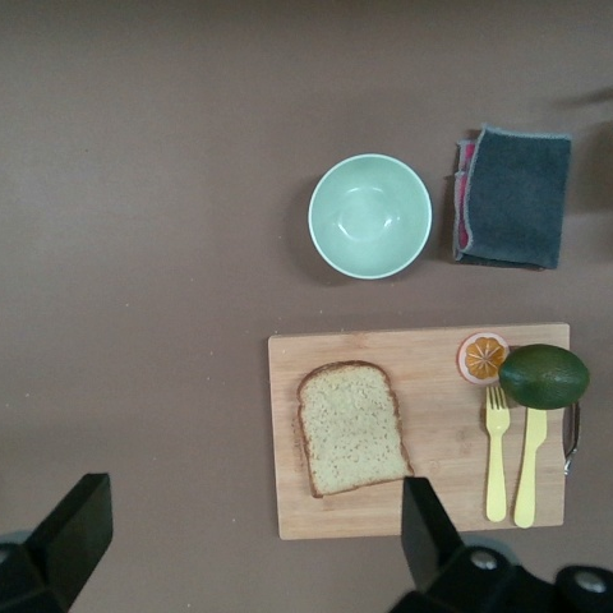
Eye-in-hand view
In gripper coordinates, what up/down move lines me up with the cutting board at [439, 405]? down: 9.1 cm
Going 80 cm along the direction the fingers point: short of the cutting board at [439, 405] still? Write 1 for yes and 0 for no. 0
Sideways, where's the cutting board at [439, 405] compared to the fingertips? right: 17.5 cm
